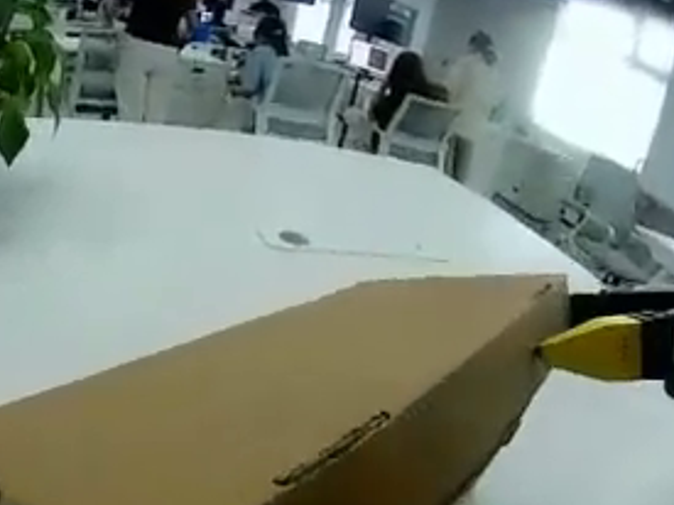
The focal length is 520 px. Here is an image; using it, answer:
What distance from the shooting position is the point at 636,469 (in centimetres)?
42.6

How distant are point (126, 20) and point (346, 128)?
161.7 cm

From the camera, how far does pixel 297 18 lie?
5.311 metres

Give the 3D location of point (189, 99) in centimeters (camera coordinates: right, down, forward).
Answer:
(-84.5, -93.8, 292.9)

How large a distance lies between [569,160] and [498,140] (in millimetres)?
738

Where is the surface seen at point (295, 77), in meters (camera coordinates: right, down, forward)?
(-0.197, -0.969, 2.744)

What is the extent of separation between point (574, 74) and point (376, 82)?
7.828ft

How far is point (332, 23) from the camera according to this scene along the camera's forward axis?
5418 millimetres

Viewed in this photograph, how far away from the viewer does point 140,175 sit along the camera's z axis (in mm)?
741

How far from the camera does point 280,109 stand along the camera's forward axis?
2797mm

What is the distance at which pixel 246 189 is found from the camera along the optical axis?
800 mm

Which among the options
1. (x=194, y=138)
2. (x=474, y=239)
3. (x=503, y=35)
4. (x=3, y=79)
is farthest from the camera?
(x=503, y=35)

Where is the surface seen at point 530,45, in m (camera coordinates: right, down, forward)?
(2.139, -2.197, 4.936)

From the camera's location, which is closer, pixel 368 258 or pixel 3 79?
pixel 3 79

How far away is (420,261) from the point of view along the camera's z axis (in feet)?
2.390

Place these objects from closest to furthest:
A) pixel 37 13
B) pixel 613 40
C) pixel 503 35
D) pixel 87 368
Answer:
1. pixel 87 368
2. pixel 37 13
3. pixel 613 40
4. pixel 503 35

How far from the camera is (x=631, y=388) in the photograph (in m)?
0.583

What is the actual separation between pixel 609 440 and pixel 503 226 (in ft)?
2.161

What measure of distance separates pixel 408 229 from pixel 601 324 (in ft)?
2.109

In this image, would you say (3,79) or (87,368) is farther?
(3,79)

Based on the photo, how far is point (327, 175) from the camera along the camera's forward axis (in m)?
1.011

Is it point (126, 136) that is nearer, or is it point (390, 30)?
point (126, 136)

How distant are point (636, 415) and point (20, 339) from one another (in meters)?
0.649
